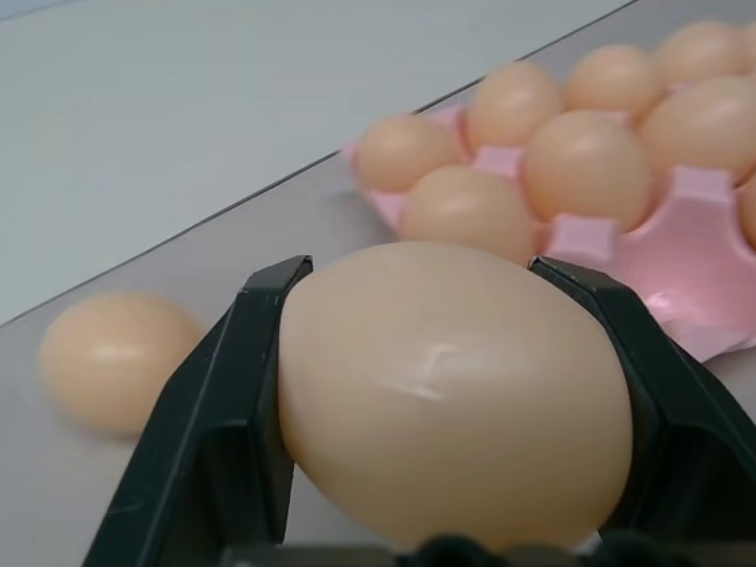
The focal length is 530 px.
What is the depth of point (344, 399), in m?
0.064
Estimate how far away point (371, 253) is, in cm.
8.1
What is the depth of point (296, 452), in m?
0.068
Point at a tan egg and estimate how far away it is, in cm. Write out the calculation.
Location: (112, 351)
Edge pixels: (71, 416), (150, 294)
Apparent span = √((150 - 71)² + (416 - 294)²) = 145 px
True span ≈ 3.8 cm
Distance = focal length × true span / apparent span = 530 × 3.8 / 145 = 13.9 cm
